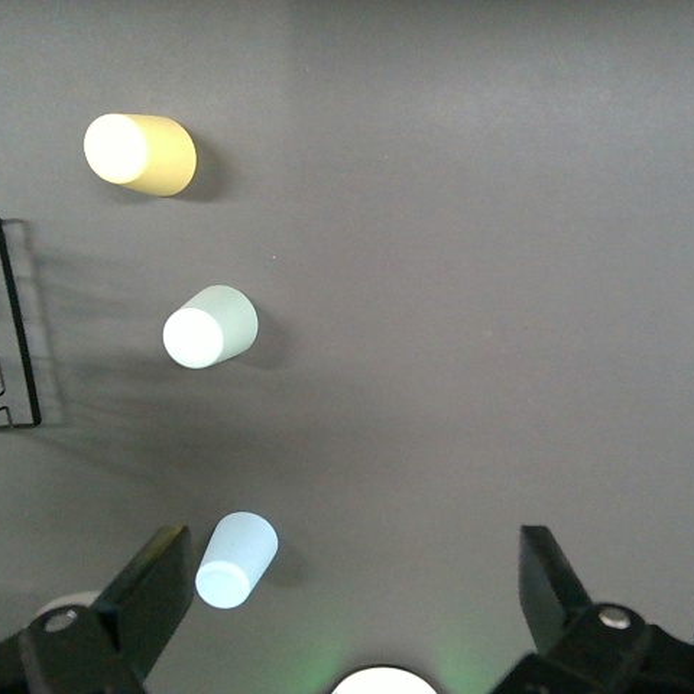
At full length, the yellow cup measures close to 10 centimeters.
